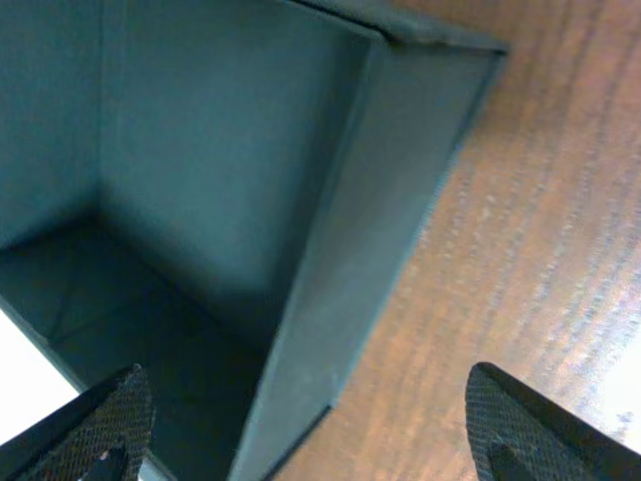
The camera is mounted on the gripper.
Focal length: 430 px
Which object has the greater depth, point 558,31 or point 110,108? point 110,108
What's the camera's distance to point 430,214? 0.162 m
How far is point 134,333 from where the picture was taken? 0.210 m
Camera distance of point 74,194? 0.242 m
If you stretched a string from point 74,194 straight to point 558,31, how long would it be? 0.242 m
Say the depth of point 254,313. 0.216 m
Now find how far point 634,404 is from point 430,214. 0.090 m
Find the distance between point 634,404 and the camera. 0.145 m
